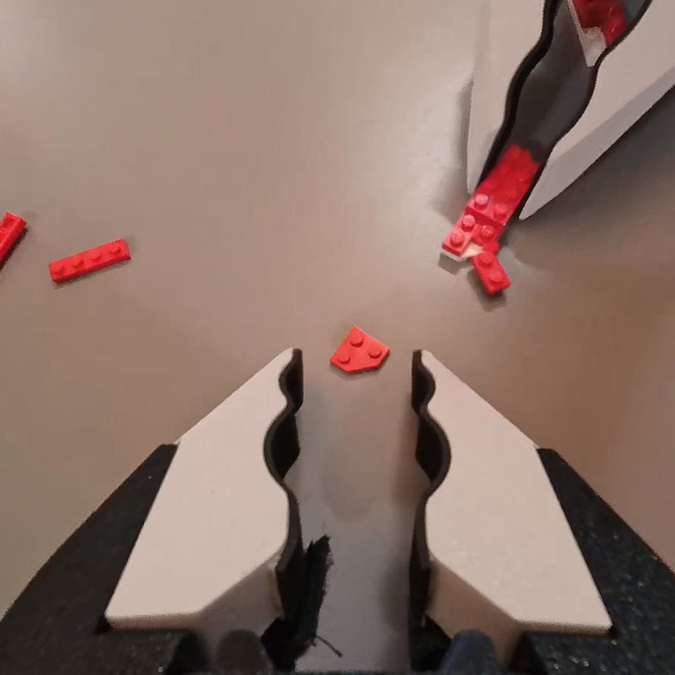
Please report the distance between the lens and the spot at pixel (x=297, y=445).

~10.9 cm

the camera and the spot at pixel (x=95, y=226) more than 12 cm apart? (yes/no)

yes

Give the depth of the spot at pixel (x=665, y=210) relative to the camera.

~17.5 cm

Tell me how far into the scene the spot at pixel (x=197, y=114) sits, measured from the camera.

~21.8 cm

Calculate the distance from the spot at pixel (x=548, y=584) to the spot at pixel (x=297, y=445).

~6.4 cm

